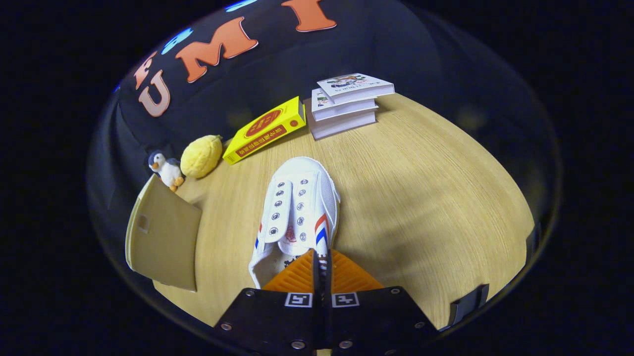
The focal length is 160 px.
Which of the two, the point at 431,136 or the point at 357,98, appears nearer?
the point at 431,136

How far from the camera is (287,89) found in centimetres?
53.0

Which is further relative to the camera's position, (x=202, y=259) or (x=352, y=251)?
(x=202, y=259)

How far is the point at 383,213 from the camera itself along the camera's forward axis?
0.663 feet

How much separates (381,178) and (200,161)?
50.5 centimetres

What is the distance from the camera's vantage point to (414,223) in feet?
0.580

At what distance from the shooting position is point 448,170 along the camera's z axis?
0.682 feet

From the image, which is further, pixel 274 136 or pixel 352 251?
pixel 274 136

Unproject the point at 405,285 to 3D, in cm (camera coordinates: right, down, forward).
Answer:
(9.0, 12.5, 12.4)

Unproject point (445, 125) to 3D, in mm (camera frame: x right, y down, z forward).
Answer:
(290, -159, 277)

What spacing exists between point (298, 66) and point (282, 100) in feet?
0.591

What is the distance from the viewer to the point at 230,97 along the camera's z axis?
20.03 inches

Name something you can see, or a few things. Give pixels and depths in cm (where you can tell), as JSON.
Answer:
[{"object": "table", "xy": [421, 198], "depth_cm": 19.6}, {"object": "yellow book", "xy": [265, 129], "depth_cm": 36.9}, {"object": "white shoe", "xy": [297, 207], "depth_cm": 17.0}, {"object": "toy penguin", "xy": [166, 168]}, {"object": "yellow plush", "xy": [201, 155], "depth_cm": 39.8}]

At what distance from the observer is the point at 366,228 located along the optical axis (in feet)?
0.641

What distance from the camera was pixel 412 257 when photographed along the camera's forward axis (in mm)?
146

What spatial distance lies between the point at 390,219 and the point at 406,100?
1.477ft

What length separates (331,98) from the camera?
311mm

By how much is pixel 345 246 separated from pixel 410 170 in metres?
0.167
